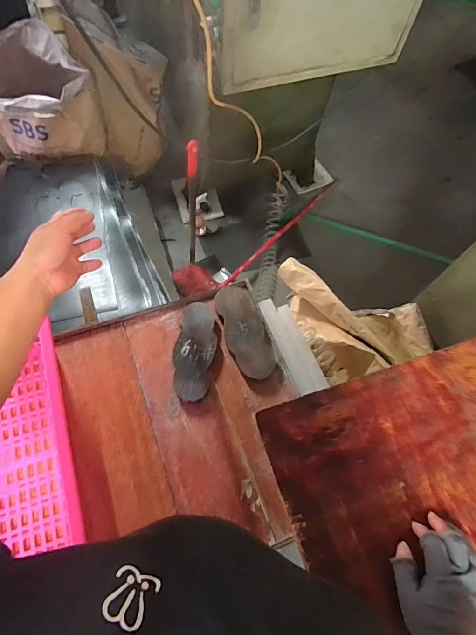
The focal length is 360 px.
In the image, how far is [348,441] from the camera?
49.2cm

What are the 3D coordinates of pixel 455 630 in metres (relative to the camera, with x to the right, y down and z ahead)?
(0.215, 0.309, 0.374)

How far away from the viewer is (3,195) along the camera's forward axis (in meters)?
1.380

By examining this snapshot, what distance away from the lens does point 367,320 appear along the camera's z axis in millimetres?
1129

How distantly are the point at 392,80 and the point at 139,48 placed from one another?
142.2 cm

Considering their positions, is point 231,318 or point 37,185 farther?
point 37,185

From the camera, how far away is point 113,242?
1324mm

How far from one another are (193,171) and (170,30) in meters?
1.047

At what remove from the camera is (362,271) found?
1.489 metres

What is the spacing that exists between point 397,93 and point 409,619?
2388 mm

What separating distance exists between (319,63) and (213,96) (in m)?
0.356

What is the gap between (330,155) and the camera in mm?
1957

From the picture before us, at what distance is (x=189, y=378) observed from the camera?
27.74 inches

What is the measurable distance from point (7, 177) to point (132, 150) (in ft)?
2.026

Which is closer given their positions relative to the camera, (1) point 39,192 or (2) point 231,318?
(2) point 231,318

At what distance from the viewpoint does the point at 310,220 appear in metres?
1.862

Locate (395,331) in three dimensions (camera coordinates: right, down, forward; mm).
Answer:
(448, 40, 1058)

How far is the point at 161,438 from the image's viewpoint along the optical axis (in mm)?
677

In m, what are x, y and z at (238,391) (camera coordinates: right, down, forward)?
(-0.001, 0.145, 0.717)

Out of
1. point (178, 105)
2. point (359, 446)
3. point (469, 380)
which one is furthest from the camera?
point (178, 105)

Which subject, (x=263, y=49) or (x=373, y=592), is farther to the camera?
(x=263, y=49)

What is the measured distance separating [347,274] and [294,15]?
3.066 ft

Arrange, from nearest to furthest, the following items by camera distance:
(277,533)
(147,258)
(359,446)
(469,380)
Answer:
1. (359,446)
2. (469,380)
3. (277,533)
4. (147,258)
